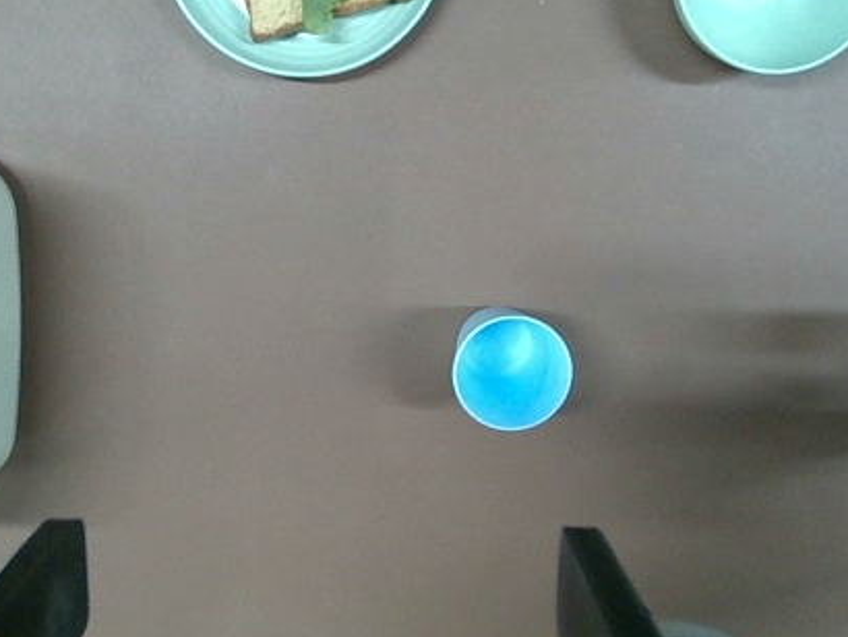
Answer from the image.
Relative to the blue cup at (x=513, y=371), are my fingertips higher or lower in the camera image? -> lower
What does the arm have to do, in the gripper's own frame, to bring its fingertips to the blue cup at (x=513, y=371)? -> right by 111 millimetres; down by 51 millimetres; forward by 420 millimetres
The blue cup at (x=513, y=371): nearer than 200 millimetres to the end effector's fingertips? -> no
